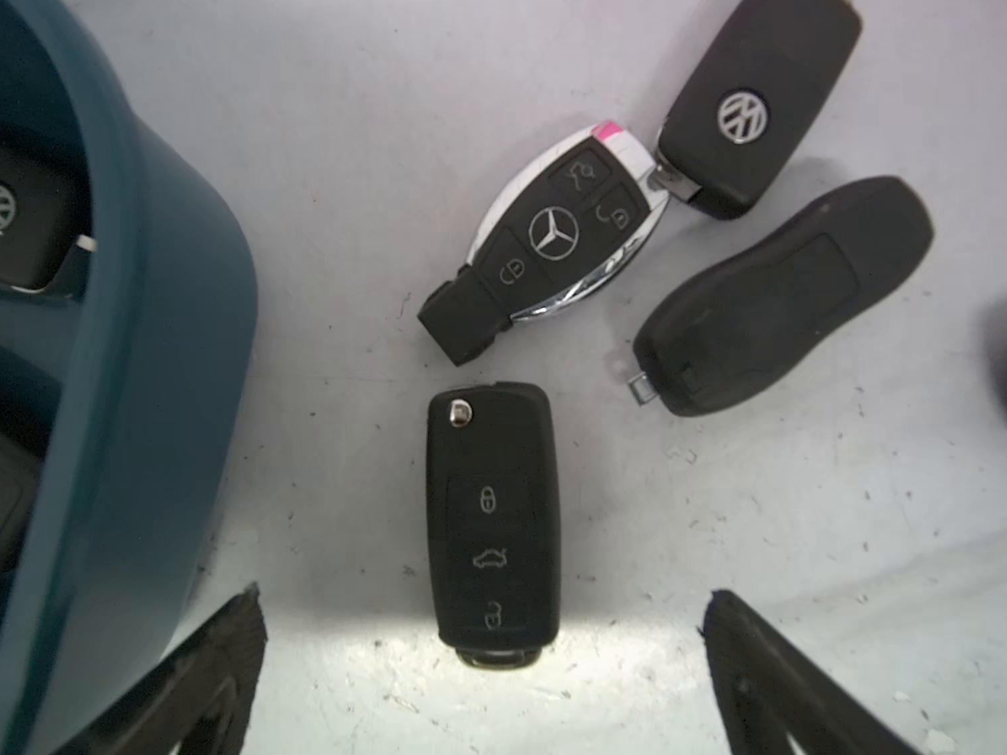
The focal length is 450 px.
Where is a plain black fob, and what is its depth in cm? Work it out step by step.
Position in the image: (782, 294)
Edges: (648, 383), (925, 209)
Size in pixels = sqrt((925 - 648)^2 + (383 - 209)^2) = 327 px
Real size: about 7.8 cm
Distance = focal length * real size / size in pixels = 450 * 7.8 / 327 = 10.7 cm
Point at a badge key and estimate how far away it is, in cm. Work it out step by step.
Position in the image: (762, 92)
Edges: (703, 56), (811, 125)
Size in pixels = sqrt((811 - 703)^2 + (125 - 56)^2) = 128 px
Real size: about 3.2 cm
Distance = focal length * real size / size in pixels = 450 * 3.2 / 128 = 11.2 cm
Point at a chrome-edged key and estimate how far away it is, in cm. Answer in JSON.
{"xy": [560, 231], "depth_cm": 11.4}
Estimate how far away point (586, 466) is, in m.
0.127
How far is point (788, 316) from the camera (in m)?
0.109
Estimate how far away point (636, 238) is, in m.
0.115
